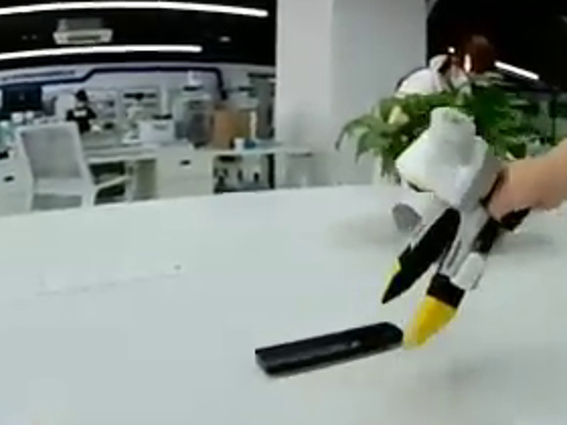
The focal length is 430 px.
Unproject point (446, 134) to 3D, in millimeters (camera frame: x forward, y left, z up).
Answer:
(326, -132, 64)

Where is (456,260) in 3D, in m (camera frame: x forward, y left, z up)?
(0.351, -0.151, -0.041)

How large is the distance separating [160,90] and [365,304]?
509.2cm

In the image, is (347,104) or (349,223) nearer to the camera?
(349,223)

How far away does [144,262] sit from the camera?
649mm

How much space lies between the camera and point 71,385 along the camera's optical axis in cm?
32.6

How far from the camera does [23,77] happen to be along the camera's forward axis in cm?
438.4

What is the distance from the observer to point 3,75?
14.054 feet

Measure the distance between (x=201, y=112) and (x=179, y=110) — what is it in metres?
0.22

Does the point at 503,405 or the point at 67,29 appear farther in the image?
the point at 67,29

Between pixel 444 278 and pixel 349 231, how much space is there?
48.6cm

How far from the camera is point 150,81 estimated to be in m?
4.96

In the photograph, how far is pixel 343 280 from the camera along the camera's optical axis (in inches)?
23.29

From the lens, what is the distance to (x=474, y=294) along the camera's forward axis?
0.53 meters

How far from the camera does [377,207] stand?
42.29 inches

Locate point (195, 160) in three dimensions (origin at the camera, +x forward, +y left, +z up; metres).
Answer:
(2.791, 0.583, 0.343)

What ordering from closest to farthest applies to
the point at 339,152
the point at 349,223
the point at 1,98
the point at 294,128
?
1. the point at 349,223
2. the point at 339,152
3. the point at 294,128
4. the point at 1,98

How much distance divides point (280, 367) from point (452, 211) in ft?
0.71

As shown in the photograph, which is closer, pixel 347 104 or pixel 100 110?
pixel 347 104

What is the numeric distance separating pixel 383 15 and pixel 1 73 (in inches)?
174.94

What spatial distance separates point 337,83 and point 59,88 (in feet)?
11.47

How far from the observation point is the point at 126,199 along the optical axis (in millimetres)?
2274

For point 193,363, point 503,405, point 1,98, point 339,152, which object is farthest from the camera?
point 1,98
